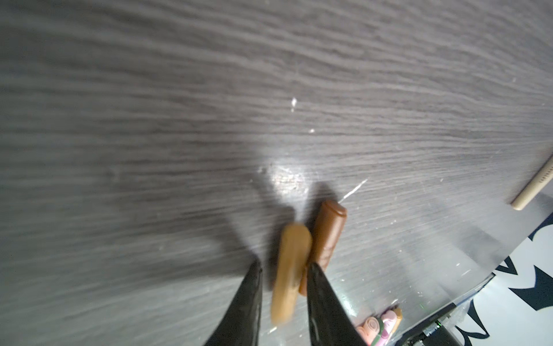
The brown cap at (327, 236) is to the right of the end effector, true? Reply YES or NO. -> YES
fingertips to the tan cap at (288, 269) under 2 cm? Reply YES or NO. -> YES
